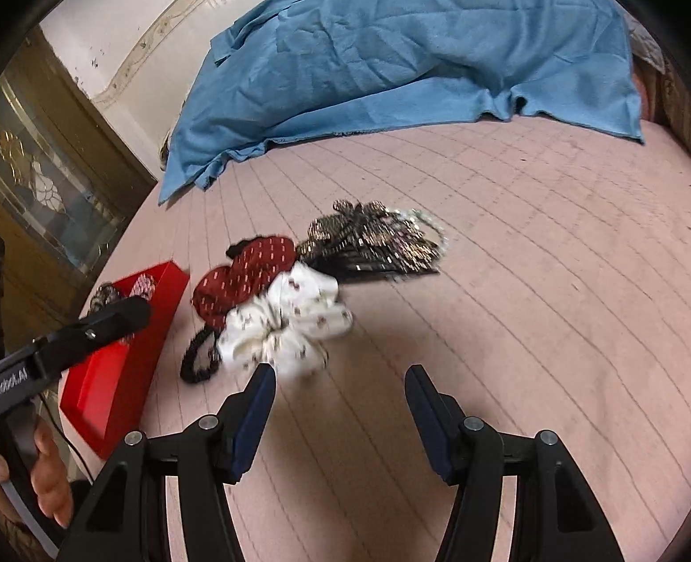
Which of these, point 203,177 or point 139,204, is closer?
point 203,177

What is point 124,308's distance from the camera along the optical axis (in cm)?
10.4

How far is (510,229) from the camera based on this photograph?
0.172 m

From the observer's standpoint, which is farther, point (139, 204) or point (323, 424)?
point (139, 204)

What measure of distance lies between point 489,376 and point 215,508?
13.7cm

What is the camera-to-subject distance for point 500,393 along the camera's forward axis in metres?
0.117

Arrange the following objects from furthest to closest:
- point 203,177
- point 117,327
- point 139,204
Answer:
point 139,204 > point 203,177 > point 117,327

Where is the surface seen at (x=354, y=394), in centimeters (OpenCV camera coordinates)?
(0.5, 6.5, 14.7)

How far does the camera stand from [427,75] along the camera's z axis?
11.78 inches

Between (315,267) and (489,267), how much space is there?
12.0cm

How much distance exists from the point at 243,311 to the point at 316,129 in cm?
35.6

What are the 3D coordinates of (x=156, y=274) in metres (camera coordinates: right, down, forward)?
(-0.240, -0.012, 0.286)

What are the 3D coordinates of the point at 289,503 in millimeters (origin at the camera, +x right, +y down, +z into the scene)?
(-31, 126, 114)

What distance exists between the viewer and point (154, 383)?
0.690ft

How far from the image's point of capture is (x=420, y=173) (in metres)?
0.241

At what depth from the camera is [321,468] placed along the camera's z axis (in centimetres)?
12.5

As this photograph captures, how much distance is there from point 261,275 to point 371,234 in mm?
72

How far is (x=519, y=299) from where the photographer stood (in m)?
0.142

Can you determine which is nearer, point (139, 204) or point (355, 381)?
point (355, 381)

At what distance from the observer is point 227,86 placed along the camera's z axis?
1.357 feet

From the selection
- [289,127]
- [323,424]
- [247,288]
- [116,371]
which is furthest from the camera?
[289,127]

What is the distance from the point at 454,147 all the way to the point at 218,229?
12.00 inches

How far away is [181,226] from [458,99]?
1.571ft
